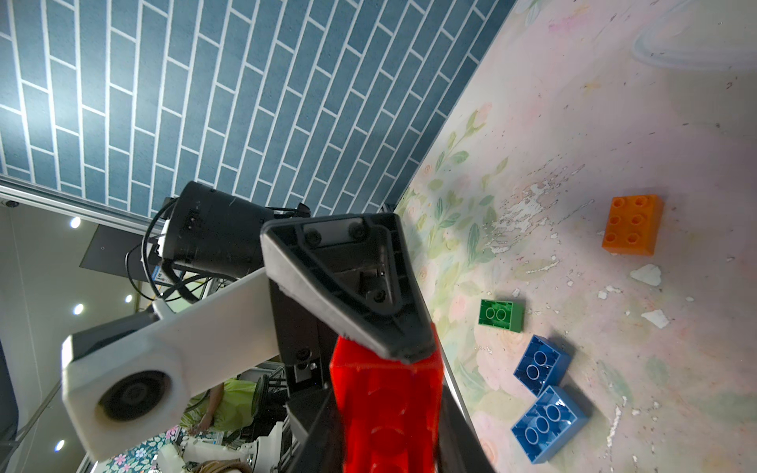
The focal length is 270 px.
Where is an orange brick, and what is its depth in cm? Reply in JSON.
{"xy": [633, 224], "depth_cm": 23.7}
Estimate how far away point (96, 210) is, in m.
0.615
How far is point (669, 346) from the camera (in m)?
0.213
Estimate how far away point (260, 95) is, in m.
0.551
